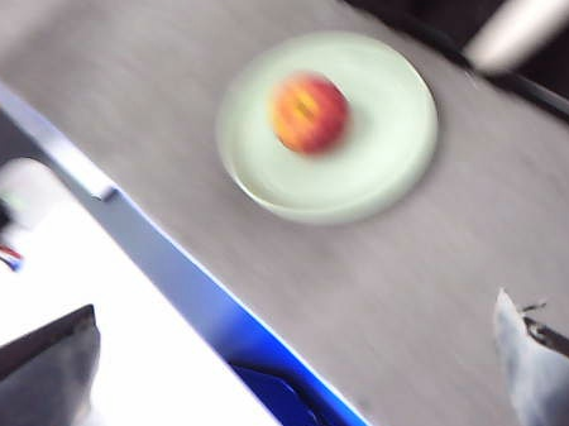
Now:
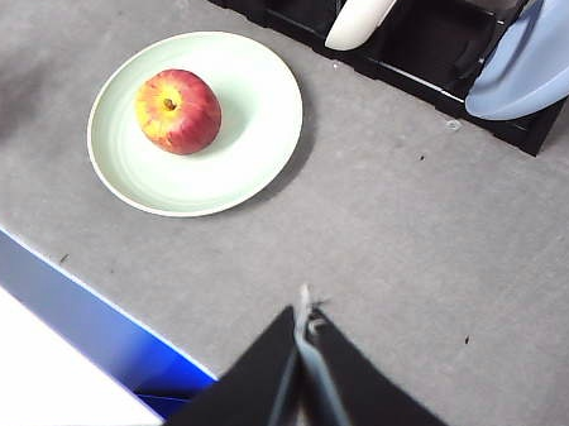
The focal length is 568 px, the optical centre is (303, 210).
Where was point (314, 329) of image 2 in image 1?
on the gripper
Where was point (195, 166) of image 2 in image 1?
[316, 167]
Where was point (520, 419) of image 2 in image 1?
out of view
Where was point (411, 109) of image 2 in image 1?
[547, 129]
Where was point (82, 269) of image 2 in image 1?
[203, 254]
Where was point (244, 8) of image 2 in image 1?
[382, 11]
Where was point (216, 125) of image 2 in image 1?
[342, 129]
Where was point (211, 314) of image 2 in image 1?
[320, 314]
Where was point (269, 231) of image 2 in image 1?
[384, 240]
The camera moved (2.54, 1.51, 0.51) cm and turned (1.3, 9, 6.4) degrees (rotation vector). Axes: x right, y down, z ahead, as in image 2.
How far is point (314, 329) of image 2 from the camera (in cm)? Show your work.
Match in image 1: it moves with the camera, so can't triangulate
Depth ~ 11.4 cm
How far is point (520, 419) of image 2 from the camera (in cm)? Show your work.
Match in image 1: out of view, so can't triangulate
Depth ~ 42.0 cm
